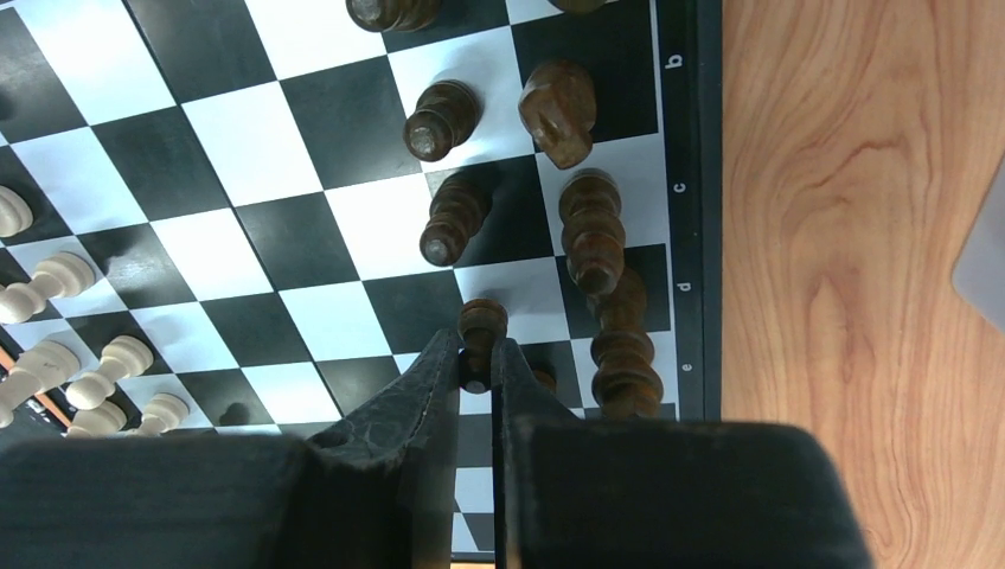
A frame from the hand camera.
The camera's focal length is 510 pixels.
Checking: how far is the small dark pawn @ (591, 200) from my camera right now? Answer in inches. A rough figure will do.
About 5 inches.

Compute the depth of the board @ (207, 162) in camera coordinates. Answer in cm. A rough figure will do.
About 15 centimeters.

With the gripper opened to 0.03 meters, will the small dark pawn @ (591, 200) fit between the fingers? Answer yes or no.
Yes.

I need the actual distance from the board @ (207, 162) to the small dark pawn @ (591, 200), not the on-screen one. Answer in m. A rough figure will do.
About 0.11 meters.

